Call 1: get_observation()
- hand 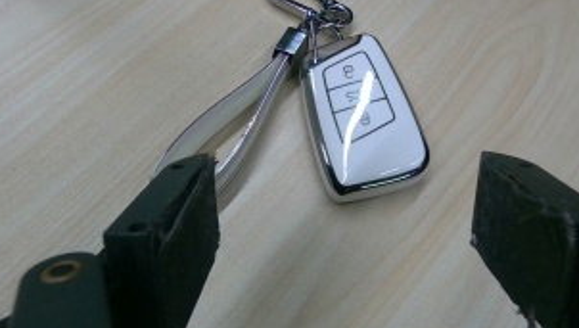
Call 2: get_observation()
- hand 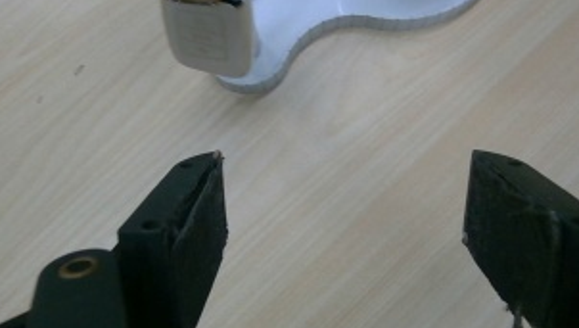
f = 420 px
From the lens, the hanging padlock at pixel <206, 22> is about 203 millimeters away.
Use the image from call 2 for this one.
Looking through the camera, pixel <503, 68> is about 279 millimeters away.
